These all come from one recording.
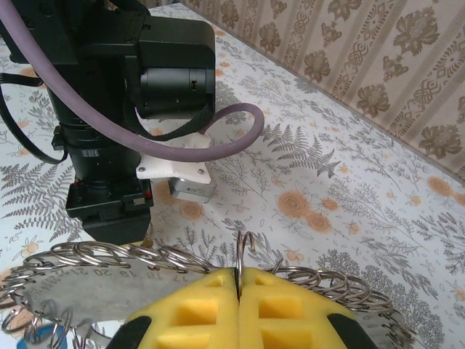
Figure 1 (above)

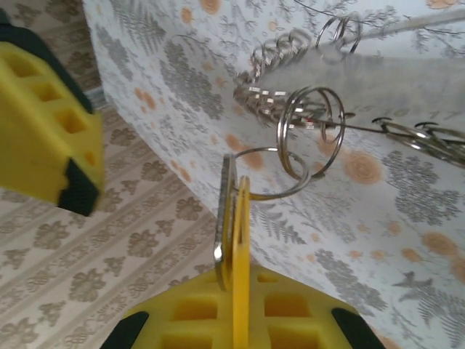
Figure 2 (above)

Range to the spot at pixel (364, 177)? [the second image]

30.5 cm

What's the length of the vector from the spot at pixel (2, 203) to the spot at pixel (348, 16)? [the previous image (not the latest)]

62.2 cm

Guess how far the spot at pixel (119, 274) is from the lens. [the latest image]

60.1 cm

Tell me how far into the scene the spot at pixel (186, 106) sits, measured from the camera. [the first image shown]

20.2 cm

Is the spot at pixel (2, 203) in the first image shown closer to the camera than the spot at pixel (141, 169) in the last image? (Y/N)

Y

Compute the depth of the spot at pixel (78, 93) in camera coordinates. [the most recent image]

11.1 cm

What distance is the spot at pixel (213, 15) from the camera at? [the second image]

33.4 cm

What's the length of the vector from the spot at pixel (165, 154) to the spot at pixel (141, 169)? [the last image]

10.5 cm

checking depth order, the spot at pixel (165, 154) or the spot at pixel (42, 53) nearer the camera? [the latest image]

the spot at pixel (42, 53)

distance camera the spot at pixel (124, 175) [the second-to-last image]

24.0 cm

